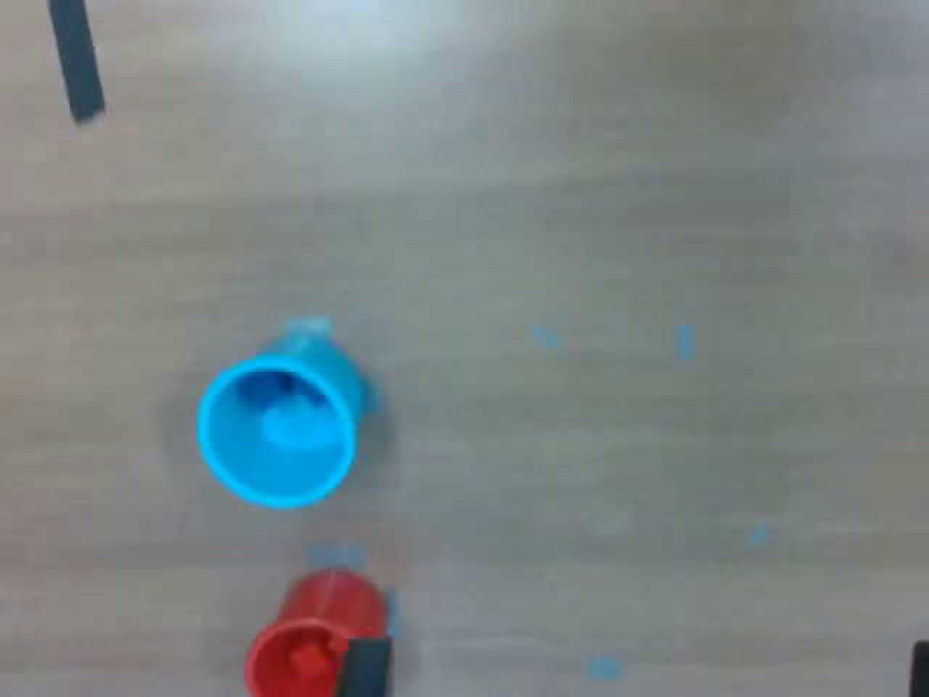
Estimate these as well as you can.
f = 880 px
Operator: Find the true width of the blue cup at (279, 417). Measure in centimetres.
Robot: Approximately 11.2 cm.
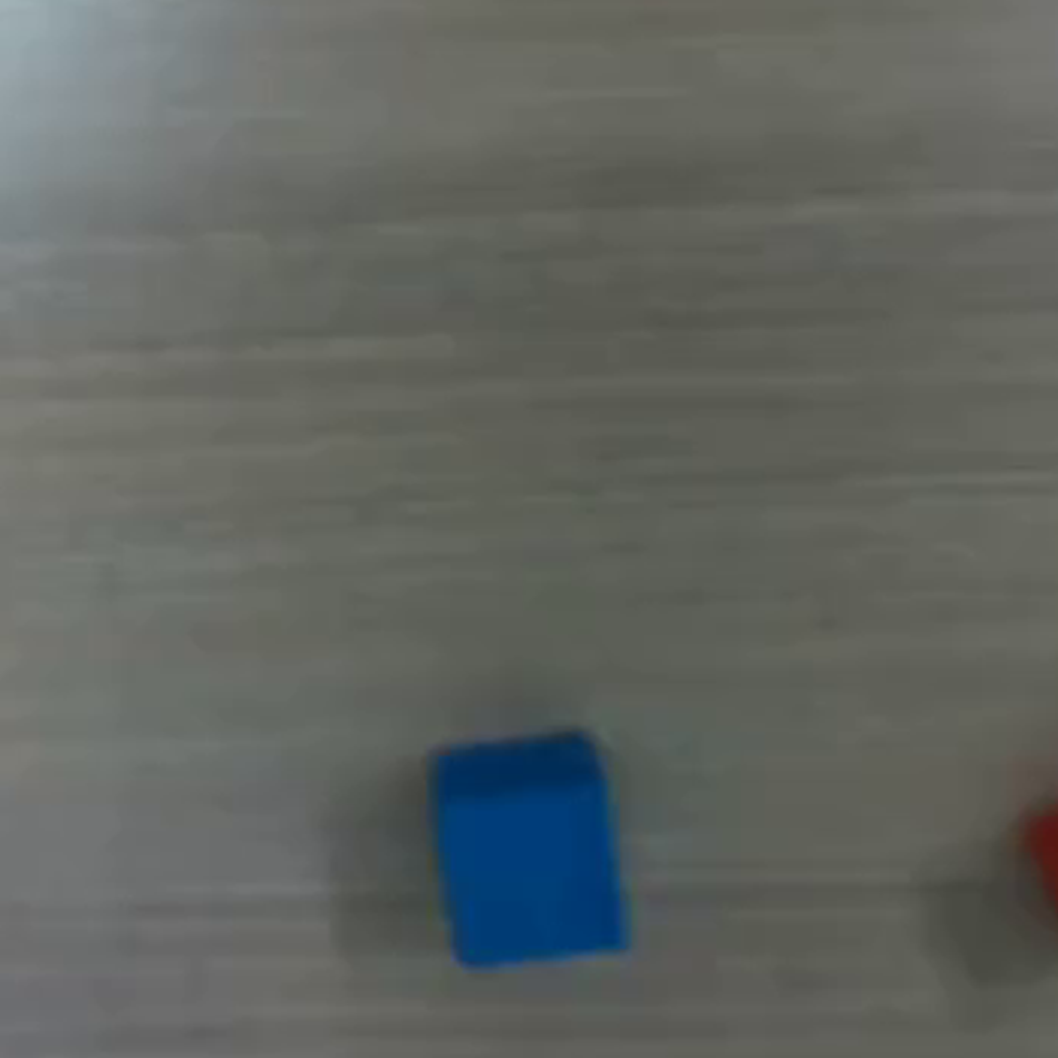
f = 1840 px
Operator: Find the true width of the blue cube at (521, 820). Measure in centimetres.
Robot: Approximately 2.4 cm.
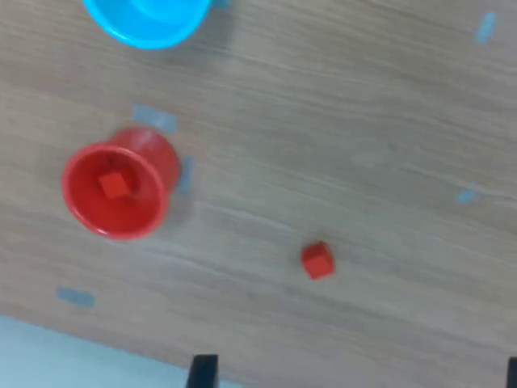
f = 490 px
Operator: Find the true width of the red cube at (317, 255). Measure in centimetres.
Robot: Approximately 3.3 cm.
